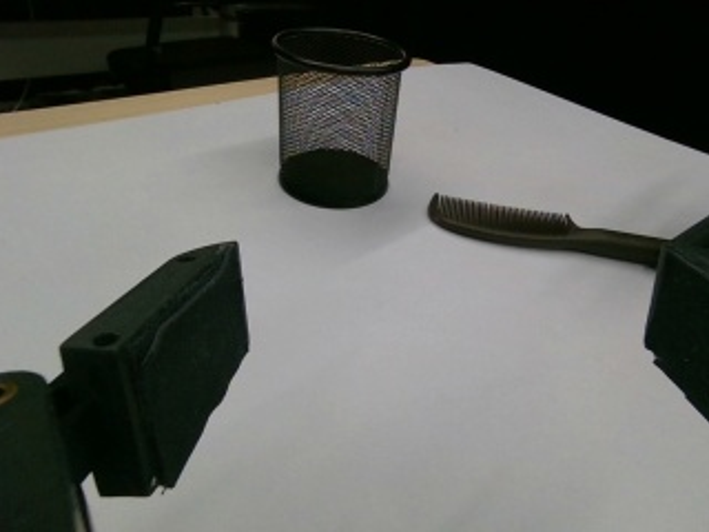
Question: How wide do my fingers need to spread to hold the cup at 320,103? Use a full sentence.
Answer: Edge to edge, the cup at 320,103 spans 76 millimetres.

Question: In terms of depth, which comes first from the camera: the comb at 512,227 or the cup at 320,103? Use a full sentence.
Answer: Looking at the comb at 512,227 and the cup at 320,103, what sits nearer the lens is the cup.

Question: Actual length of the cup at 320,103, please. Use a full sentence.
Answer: The longest side of the cup at 320,103 is approximately 127 millimetres.

